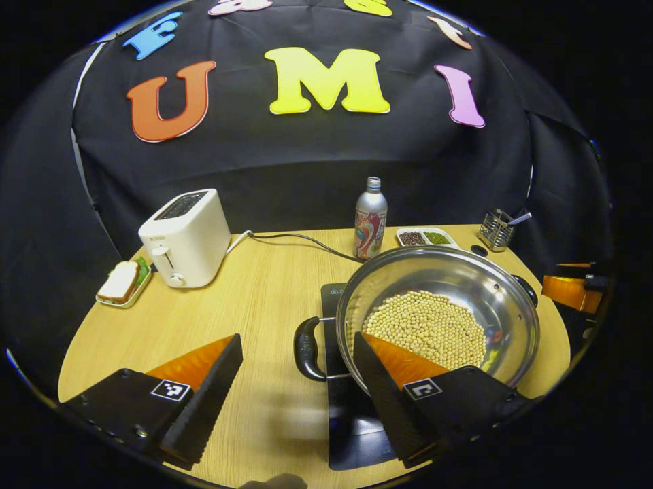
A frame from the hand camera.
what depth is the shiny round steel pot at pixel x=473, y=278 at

27.4 cm

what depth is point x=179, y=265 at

33.1 cm

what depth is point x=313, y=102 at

46.4 cm

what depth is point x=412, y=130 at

54.1 cm

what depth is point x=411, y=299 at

28.1 cm

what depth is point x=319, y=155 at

55.4 cm

